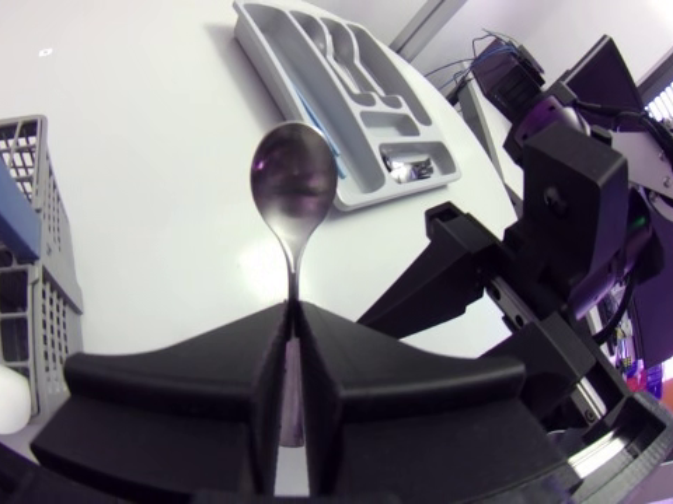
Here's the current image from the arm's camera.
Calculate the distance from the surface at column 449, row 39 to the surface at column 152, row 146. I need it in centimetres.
135 cm

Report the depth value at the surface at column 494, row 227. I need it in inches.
22 in

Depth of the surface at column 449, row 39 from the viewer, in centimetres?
109 cm

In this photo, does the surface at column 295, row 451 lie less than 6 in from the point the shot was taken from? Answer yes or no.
no

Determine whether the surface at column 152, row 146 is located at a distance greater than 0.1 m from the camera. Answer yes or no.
yes

